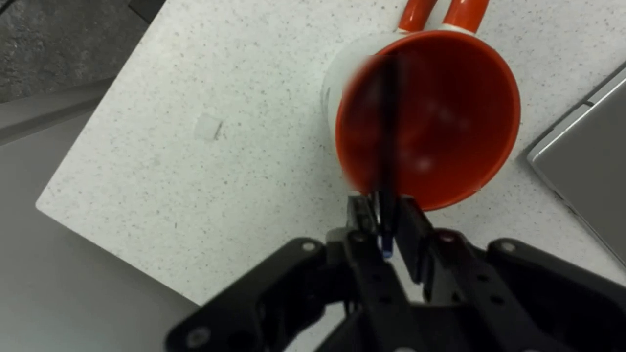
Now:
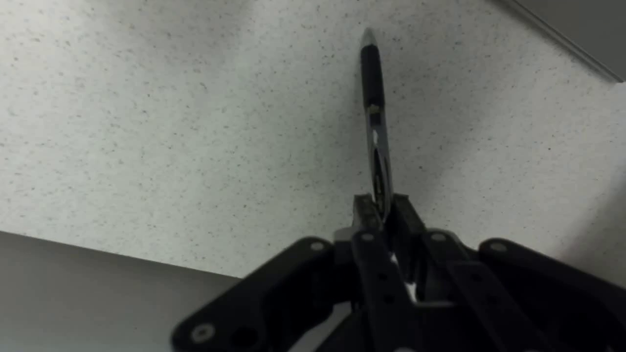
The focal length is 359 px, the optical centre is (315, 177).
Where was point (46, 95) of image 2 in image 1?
[251, 210]
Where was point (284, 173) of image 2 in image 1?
hidden
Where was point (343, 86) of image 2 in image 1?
hidden
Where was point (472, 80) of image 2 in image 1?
hidden
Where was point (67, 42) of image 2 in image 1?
[284, 184]
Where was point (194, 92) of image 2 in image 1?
hidden
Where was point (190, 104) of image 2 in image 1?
hidden
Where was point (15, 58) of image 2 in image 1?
[246, 185]
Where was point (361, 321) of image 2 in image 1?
on the gripper
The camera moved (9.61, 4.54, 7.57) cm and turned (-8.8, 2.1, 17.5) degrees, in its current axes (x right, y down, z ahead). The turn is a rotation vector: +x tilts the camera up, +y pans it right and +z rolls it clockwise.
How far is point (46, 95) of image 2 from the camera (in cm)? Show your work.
Same point in image 1: (251, 210)
Lens distortion: small
With the camera's turn undone = (251, 210) rotated by (8.8, -2.1, -17.5) degrees = (243, 175)
Parallax in x = 243 - 46 = 197 px
Pixels from centre = 243 - 315 = -72 px
Depth = (focal length * move right - pixels from centre * move ahead) / parallax = (359 * 9.61 - (-72) * 7.57) / 197 = (3449.99 - (-545.04)) / 197 = 3995.03 / 197 = 20.3 cm
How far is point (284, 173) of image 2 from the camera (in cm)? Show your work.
Same point in image 1: hidden, so can't triangulate
Estimated depth ≈ 25.5 cm
